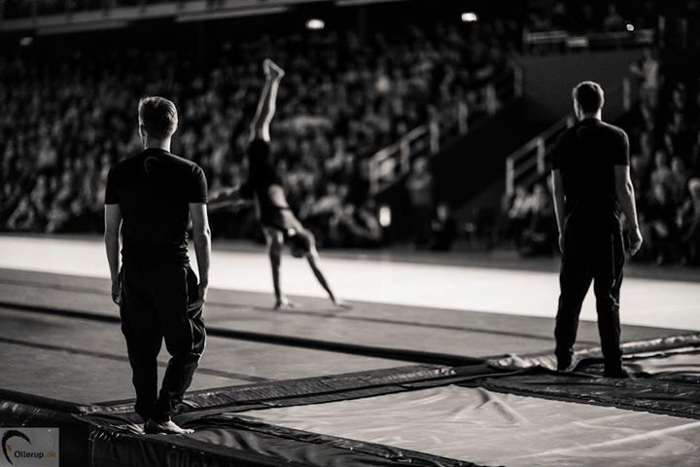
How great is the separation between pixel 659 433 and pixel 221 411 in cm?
209

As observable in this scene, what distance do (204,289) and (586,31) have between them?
1695 cm

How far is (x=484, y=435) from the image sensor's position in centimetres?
532

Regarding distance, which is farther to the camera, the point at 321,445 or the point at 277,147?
the point at 277,147

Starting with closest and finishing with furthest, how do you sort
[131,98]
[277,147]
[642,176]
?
[642,176]
[277,147]
[131,98]

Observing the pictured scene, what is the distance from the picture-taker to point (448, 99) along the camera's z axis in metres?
21.8

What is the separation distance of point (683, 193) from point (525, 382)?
9.43 m

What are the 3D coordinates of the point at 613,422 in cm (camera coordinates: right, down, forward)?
(127, 91, 556)

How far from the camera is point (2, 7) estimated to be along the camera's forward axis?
100.0 feet

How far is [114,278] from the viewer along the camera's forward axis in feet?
16.9

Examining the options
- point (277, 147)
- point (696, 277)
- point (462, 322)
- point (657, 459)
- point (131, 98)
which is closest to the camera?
point (657, 459)

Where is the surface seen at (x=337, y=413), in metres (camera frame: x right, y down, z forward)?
(-0.06, 0.91, 5.82)

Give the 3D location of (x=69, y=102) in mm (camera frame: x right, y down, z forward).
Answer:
(-7151, -3334, 29547)

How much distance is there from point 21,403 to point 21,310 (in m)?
4.61

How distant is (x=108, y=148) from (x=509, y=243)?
1141cm

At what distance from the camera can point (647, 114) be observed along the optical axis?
1728 cm

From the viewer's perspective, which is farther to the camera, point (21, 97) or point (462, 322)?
point (21, 97)

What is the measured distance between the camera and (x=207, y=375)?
22.4ft

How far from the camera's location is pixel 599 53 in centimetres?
2056

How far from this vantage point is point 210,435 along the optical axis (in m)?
5.19

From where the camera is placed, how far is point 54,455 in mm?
5453

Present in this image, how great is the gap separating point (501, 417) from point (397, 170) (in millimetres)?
16030
